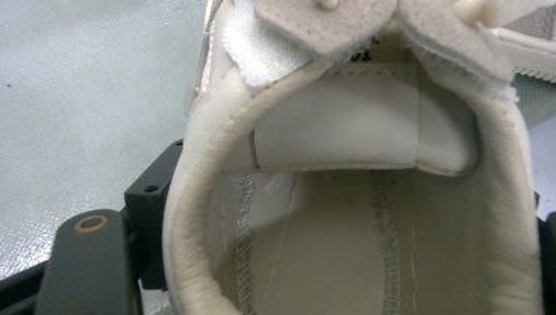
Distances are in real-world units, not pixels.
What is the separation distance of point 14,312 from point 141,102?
3.27 inches

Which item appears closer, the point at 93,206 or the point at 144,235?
the point at 144,235

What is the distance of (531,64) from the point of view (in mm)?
119

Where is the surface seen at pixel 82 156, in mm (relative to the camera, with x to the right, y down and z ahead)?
(-71, 0, 123)

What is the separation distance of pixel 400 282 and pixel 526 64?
0.318 feet

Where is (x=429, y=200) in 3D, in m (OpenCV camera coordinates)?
(0.038, 0.011, 0.080)

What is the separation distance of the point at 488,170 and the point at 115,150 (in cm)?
11.8

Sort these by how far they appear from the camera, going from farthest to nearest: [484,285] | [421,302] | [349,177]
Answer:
[349,177] > [421,302] > [484,285]

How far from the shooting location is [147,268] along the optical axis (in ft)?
0.249

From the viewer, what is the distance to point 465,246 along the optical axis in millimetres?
66

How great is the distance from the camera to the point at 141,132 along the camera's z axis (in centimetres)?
12.6

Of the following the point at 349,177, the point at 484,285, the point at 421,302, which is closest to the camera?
the point at 484,285

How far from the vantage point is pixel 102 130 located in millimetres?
126

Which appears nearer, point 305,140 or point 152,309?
point 305,140

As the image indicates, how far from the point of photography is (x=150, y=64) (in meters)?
0.135

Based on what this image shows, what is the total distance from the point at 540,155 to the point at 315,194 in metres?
0.096

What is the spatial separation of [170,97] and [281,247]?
73mm

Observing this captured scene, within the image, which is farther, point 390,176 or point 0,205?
point 0,205

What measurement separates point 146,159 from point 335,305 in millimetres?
82

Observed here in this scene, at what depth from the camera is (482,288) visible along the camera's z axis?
0.195 feet

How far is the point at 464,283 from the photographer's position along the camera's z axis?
0.066m

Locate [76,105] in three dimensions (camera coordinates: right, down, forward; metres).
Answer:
(-0.077, -0.020, 0.129)

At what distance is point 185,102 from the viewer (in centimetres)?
12.8
